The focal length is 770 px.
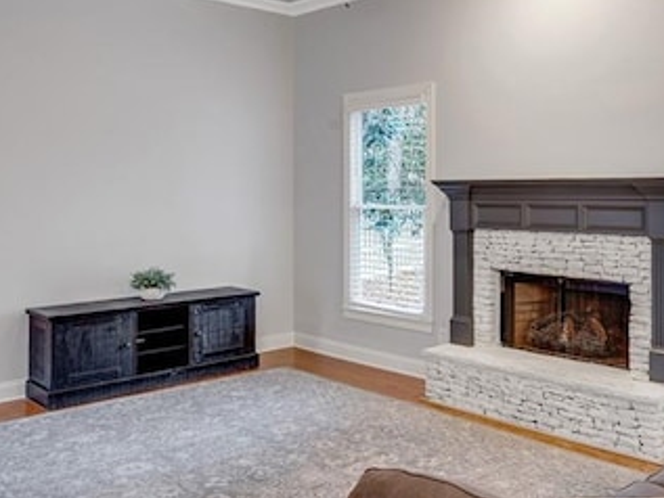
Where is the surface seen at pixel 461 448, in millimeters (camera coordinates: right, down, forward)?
(772, 1174, 4682)

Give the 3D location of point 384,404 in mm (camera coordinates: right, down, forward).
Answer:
(373, 1092, 5574)

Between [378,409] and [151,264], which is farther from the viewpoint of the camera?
[151,264]

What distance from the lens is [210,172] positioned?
274 inches

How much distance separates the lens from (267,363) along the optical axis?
697 cm

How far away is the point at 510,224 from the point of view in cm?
559

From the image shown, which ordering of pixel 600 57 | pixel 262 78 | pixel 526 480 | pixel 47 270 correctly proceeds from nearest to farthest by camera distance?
pixel 526 480 < pixel 600 57 < pixel 47 270 < pixel 262 78

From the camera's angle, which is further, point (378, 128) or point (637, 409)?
point (378, 128)

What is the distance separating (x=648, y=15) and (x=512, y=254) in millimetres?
1878

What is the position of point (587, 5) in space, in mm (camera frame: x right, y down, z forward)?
(1745, -1662, 5084)

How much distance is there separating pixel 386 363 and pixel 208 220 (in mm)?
2018

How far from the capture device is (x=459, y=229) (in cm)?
591

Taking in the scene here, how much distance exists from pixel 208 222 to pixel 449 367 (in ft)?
8.59

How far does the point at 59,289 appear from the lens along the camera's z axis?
6101 mm

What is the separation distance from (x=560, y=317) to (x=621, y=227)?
0.89m

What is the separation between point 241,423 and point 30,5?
348 cm

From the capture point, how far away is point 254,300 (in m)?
6.79

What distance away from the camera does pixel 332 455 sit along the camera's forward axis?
4581 millimetres

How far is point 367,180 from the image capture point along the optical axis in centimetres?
693

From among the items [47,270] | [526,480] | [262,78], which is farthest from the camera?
[262,78]

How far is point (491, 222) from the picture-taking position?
572cm

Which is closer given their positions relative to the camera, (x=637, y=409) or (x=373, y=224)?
(x=637, y=409)

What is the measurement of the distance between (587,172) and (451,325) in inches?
62.7
